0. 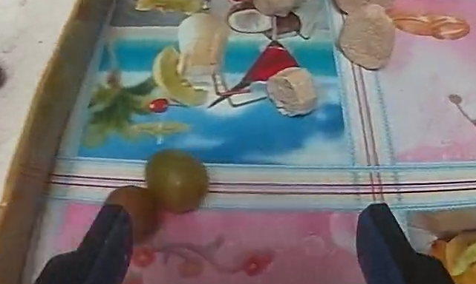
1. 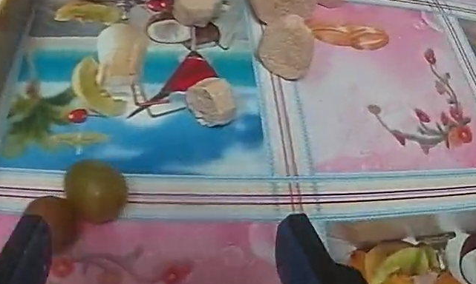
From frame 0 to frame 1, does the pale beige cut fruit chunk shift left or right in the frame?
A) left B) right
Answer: A) left
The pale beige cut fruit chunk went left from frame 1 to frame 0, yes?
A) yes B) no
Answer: B) no
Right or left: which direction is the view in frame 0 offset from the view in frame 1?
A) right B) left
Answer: B) left
